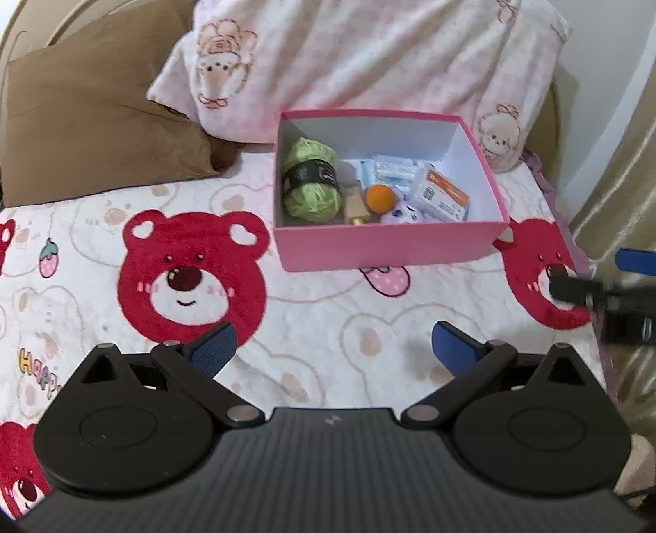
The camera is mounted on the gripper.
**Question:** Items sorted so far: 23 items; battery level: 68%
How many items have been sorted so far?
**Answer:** 23 items

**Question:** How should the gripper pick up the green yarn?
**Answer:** Grip it gently around the dark paper band so the strands don't snag or pull loose.

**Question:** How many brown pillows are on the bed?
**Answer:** There is one brown pillow.

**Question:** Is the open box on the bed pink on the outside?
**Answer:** Yes, its outer sides are pink.

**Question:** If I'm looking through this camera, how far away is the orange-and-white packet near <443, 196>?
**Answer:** 15.9 inches

